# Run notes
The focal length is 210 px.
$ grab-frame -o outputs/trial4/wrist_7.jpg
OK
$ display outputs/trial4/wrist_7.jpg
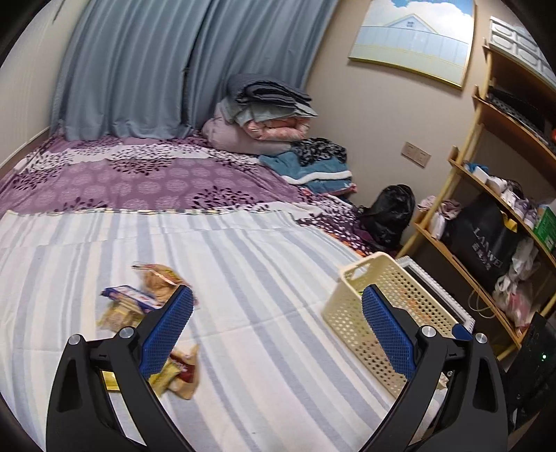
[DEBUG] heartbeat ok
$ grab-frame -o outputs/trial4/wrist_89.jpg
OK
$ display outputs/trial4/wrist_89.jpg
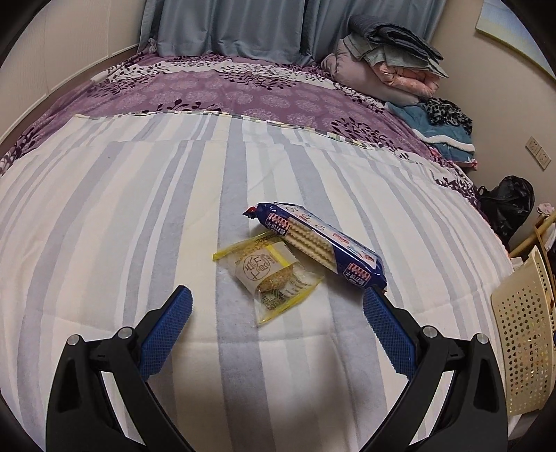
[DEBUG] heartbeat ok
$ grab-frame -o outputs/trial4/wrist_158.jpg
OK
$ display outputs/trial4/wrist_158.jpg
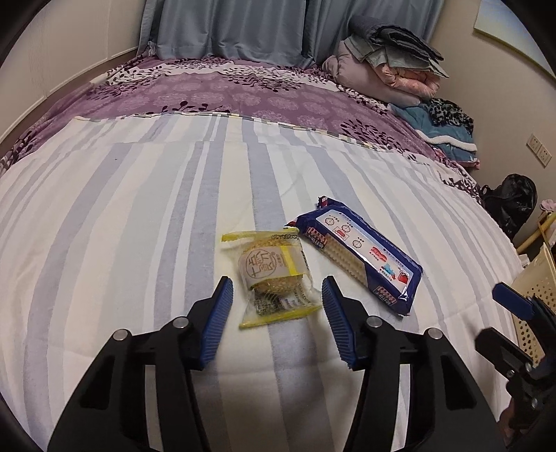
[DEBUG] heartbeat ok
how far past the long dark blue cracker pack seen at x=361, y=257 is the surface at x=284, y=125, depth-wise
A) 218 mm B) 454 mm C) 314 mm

C

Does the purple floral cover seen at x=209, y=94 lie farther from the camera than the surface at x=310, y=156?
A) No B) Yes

B

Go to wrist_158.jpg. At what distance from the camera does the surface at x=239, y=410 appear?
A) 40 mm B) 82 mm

B

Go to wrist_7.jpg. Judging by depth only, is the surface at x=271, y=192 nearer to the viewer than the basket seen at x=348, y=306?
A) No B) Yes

A

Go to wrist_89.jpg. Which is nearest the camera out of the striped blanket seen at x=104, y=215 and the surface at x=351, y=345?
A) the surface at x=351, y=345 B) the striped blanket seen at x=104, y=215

A

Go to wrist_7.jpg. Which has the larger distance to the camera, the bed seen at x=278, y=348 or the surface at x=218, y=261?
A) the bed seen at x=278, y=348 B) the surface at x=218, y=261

B

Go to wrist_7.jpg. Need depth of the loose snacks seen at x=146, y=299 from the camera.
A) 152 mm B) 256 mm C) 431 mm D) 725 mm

B

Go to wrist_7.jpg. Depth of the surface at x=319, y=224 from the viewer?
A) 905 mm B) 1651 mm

A

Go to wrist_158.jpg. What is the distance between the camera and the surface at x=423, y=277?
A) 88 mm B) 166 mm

B

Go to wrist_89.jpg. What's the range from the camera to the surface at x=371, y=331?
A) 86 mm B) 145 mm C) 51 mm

B

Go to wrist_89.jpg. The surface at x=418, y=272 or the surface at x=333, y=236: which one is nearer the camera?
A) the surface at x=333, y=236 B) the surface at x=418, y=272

A

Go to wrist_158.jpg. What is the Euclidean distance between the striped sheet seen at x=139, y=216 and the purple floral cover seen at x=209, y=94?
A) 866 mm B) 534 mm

B

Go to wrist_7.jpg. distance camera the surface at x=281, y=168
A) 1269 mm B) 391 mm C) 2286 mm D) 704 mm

A

